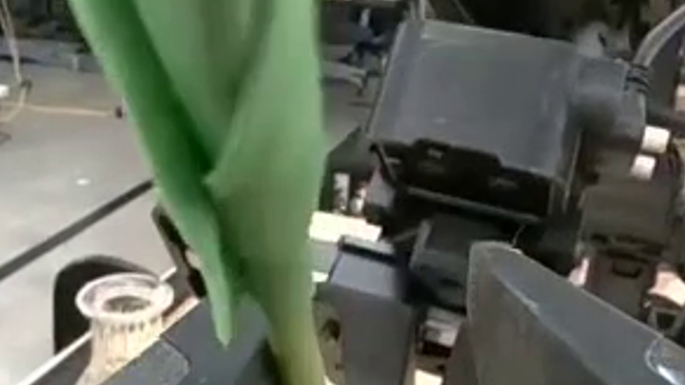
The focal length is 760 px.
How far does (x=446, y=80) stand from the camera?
6.90 inches

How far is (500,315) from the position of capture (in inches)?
3.61

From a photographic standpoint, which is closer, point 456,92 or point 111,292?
point 456,92

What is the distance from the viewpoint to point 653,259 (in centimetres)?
63.0

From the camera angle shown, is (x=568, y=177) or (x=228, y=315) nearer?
(x=228, y=315)

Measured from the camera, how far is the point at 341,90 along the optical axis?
486.9cm

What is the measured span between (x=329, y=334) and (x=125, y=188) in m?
3.292

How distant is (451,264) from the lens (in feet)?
0.654

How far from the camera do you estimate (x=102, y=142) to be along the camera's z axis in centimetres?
399.5

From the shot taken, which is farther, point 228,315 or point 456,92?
point 456,92

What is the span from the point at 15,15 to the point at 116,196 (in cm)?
258.1

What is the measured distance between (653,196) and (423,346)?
0.435 m

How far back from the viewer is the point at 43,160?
3.643 meters

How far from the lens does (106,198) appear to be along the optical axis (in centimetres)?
325.2

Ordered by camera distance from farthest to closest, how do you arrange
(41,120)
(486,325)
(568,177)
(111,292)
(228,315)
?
(41,120), (111,292), (568,177), (486,325), (228,315)

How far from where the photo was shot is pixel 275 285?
77mm

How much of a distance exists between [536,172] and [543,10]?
7.3 centimetres

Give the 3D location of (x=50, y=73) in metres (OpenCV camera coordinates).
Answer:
(-2.041, -0.827, 5.188)

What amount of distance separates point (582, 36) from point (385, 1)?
13.817 feet

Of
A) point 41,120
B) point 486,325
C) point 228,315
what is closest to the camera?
point 228,315

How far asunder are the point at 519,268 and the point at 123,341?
1.118ft

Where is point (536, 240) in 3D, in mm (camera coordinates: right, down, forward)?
(50, 12, 201)

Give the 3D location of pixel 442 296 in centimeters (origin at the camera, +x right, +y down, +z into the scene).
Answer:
(2.6, 2.8, 20.5)
